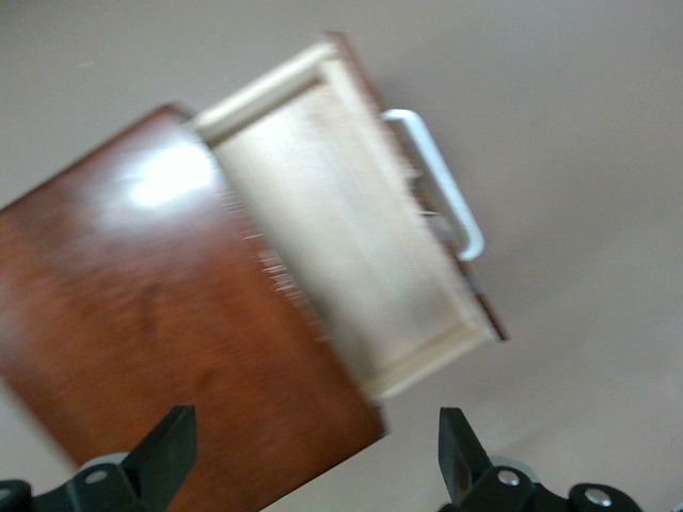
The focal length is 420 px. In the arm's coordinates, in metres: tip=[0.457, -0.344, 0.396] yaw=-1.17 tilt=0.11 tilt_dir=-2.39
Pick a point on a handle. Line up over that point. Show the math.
Handle: pixel (411, 122)
Going straight down, the gripper lands at: (324, 266)
Error right in the image ~ 0.089 m
Error up in the image ~ 0.146 m
Image right, in the arm's axes = (cos(yaw), sin(yaw)) = (cos(-1.17), sin(-1.17)) = (0.390, -0.921)
Image up, in the arm's axes = (-sin(yaw), cos(yaw)) = (0.921, 0.390)
Move = error right * image right + error up * image up = 0.089 * (0.390, -0.921) + 0.146 * (0.921, 0.390) = (0.169, -0.025) m
Target = tip + move = (0.457, -0.344) + (0.169, -0.025) = (0.626, -0.369) m
Length of the move = sqrt(0.169**2 + (-0.025)**2) = 0.171 m
Lined up already (within 0.02 m)? 0.171 >= 0.02, so no
